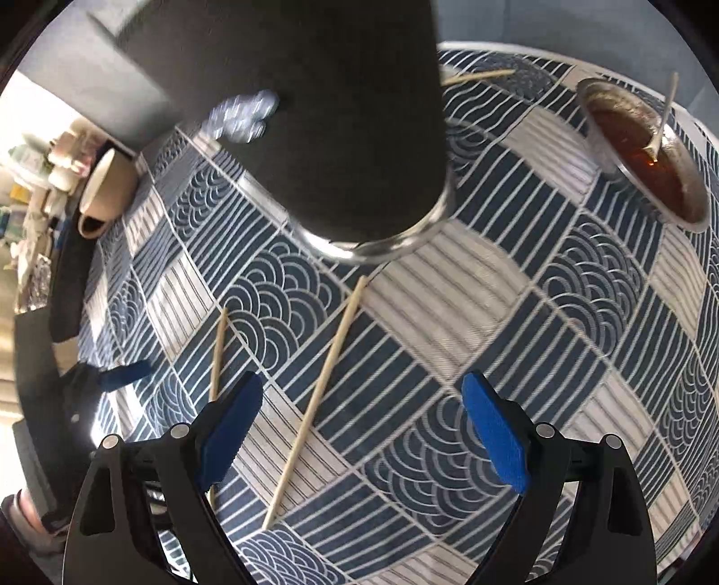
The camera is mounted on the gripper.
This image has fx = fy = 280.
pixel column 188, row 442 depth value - 6.3 cm.
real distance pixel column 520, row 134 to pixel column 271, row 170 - 18.1 cm.
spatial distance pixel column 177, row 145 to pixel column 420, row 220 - 34.3 cm.
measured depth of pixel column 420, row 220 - 14.9 cm.
